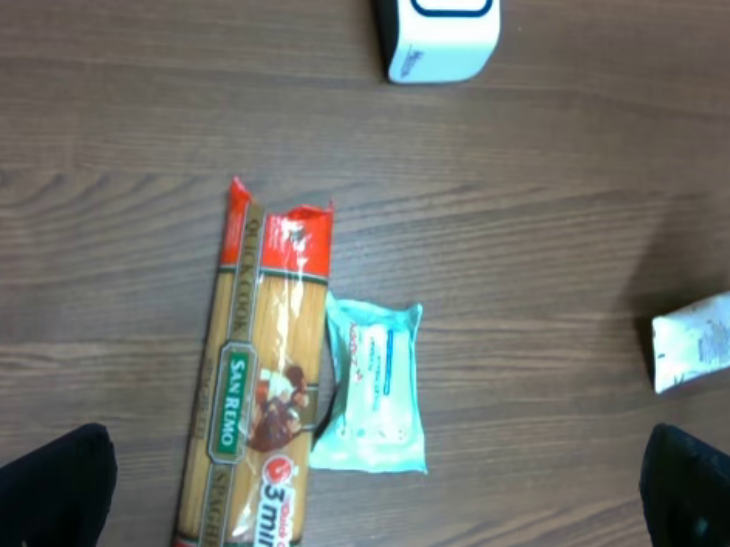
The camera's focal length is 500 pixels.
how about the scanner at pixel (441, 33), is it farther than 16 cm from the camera Yes
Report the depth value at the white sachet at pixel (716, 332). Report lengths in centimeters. Roughly 43.5 cm.
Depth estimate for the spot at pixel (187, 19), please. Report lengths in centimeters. The spot at pixel (187, 19) sits about 40.8 cm away.
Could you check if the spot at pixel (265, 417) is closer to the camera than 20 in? Yes
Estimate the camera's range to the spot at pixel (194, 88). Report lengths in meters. Its depth is about 0.400 m.
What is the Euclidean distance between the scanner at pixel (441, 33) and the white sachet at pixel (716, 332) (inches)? roughly 13.8 in
